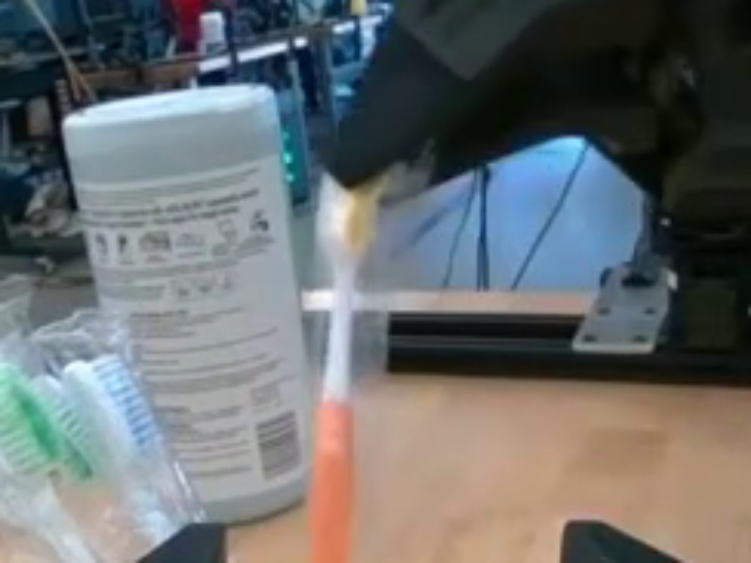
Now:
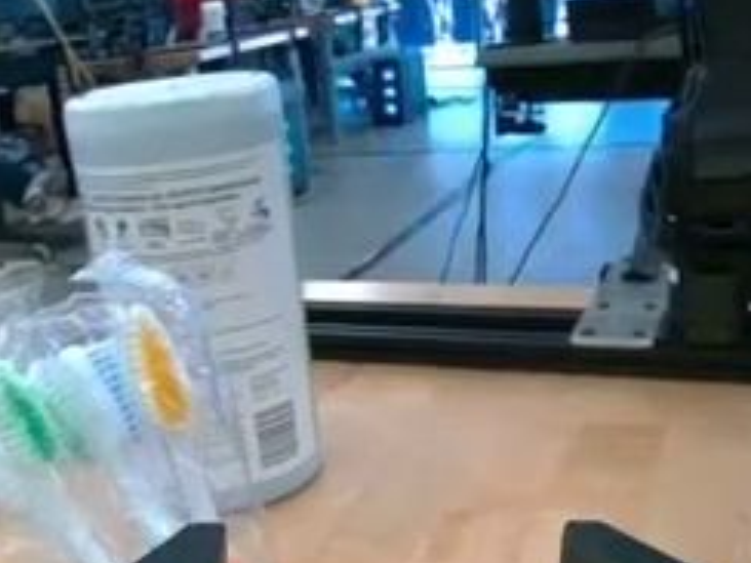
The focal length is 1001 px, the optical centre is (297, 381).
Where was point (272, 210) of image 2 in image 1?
[271, 222]
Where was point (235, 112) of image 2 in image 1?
[232, 126]
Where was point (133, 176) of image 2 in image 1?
[132, 192]
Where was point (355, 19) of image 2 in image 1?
[353, 28]
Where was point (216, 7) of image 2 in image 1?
[215, 19]
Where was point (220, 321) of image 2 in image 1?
[220, 334]
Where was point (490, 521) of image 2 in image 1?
[494, 529]
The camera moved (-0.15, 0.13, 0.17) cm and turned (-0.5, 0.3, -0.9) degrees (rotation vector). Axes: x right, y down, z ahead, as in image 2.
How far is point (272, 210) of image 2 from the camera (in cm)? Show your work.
Match in image 1: (271, 222)
Lens distortion: small
Without the rotation = (271, 222) rotated by (0.5, -0.3, 0.9) degrees = (268, 213)
Shift in x = 268 - 272 = -4 px, too small to triangulate
Depth by eye ≈ 48.3 cm
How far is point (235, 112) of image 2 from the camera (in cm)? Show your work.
Match in image 1: (232, 126)
Lens distortion: small
Without the rotation = (232, 126) rotated by (0.5, -0.3, 0.9) degrees = (231, 116)
Shift in x = 231 - 235 = -4 px, too small to triangulate
Depth by eye ≈ 46.0 cm
